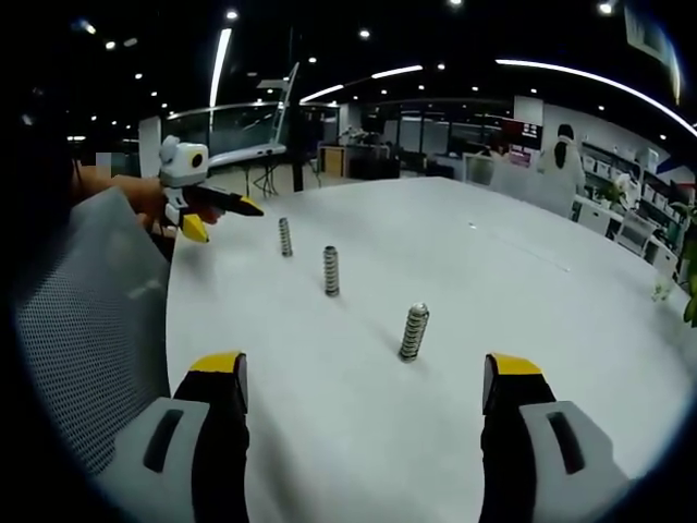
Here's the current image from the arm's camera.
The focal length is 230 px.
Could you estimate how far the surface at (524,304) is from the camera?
Estimated at 9.4 in.
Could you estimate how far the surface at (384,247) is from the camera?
Estimated at 14.9 in.
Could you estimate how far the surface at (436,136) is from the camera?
Estimated at 177.7 in.
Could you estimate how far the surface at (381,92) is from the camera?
Estimated at 197.1 in.
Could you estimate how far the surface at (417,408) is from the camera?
Estimated at 5.6 in.
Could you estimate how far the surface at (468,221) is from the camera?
Estimated at 20.6 in.
